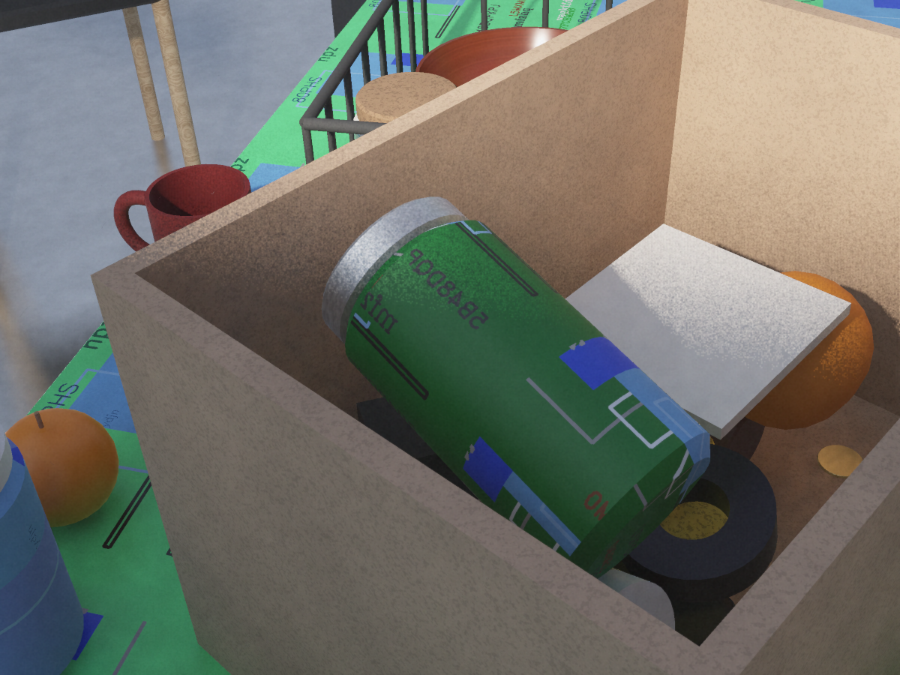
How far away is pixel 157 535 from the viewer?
1.917 ft

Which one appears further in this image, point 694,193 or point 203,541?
point 694,193

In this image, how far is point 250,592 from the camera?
17.23 inches

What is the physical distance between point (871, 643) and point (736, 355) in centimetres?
14.3

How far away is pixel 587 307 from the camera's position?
52.1 cm

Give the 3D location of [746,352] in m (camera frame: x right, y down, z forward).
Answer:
(0.133, 0.007, 0.488)

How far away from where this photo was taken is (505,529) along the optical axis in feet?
0.960

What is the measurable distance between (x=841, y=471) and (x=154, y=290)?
1.297 ft

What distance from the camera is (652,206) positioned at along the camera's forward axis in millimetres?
666

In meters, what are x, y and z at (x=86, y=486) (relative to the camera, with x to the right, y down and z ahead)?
(-0.188, 0.077, 0.564)

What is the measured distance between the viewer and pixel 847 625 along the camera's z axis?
0.336 meters

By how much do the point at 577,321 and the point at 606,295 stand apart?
14.9cm

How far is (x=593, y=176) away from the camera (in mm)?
600

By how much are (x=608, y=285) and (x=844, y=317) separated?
0.110 metres

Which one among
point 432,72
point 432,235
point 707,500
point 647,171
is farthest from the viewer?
point 432,72

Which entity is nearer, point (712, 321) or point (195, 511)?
point (195, 511)

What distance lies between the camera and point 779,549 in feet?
1.837

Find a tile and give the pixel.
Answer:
(706, 322)
